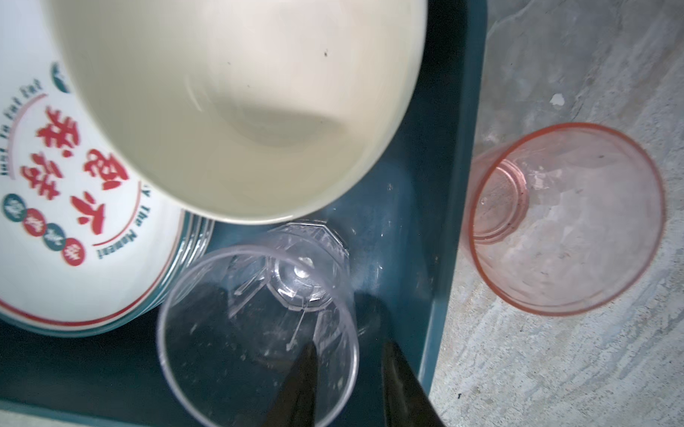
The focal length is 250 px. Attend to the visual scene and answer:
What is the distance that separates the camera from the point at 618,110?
0.16 metres

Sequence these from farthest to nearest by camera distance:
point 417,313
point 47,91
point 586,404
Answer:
1. point 586,404
2. point 47,91
3. point 417,313

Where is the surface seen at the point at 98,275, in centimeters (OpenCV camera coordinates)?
(-16.5, 3.9, 17.7)

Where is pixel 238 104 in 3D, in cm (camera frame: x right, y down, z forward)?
(-5.0, -5.0, 12.4)

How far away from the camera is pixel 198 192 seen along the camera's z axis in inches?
3.68

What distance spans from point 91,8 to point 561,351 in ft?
1.01

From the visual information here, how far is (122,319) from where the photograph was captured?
0.530ft

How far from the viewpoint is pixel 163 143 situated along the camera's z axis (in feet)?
0.32

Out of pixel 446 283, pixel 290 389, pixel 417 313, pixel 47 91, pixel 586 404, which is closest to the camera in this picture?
pixel 290 389

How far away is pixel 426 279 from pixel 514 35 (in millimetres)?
156

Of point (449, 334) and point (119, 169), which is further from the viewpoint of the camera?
point (449, 334)

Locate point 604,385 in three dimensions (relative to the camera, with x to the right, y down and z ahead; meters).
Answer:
(0.198, 0.122, 0.185)

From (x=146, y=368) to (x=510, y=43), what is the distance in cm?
31.0

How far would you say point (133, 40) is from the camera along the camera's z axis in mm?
92

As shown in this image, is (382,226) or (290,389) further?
(382,226)

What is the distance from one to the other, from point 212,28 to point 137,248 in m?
0.14

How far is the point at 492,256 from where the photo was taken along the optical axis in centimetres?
17.9

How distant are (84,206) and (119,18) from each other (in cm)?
14.0

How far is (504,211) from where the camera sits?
0.564 ft

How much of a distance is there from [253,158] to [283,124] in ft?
0.08

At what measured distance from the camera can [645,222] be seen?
9.5 cm

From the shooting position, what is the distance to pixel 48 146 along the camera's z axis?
16.9cm

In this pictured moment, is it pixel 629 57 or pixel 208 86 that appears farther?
pixel 629 57
